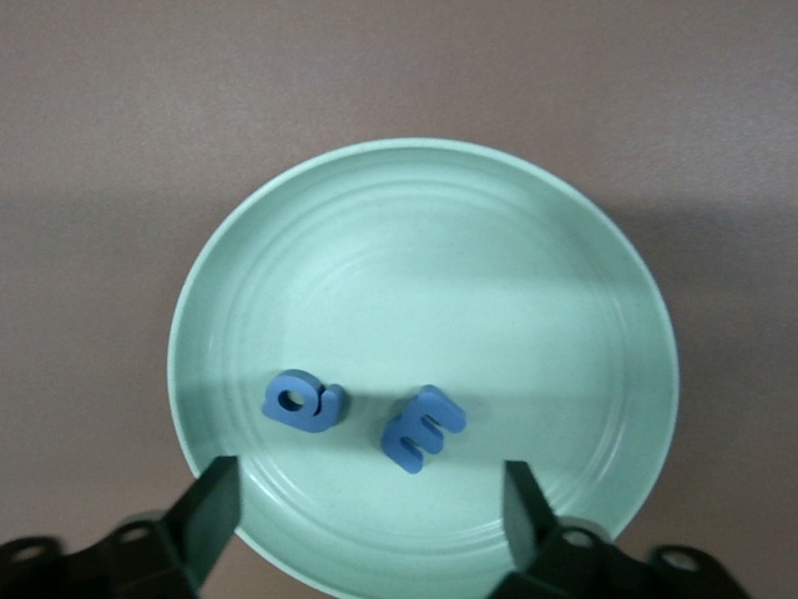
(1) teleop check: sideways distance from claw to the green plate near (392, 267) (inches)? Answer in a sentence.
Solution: To be in line with the green plate, the fingertips should slide 0.2 inches to the right.
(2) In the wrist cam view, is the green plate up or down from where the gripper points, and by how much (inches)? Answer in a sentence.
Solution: The TCP, moving up or down in the tool frame to center on the green plate, needs to go 2.9 inches up.
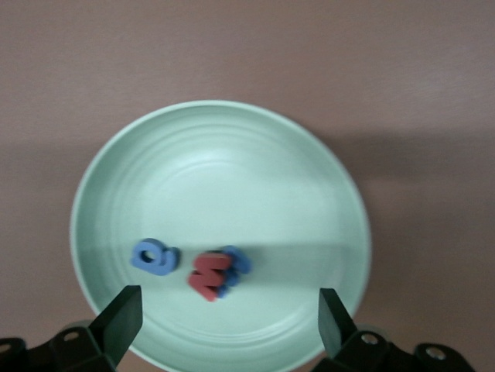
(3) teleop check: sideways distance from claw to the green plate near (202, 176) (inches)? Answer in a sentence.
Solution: To be in line with the green plate, the fingertips should slide 0.9 inches to the left.
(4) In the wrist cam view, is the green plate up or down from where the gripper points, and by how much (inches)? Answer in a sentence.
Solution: The TCP, moving up or down in the tool frame to center on the green plate, needs to go 2.6 inches up.
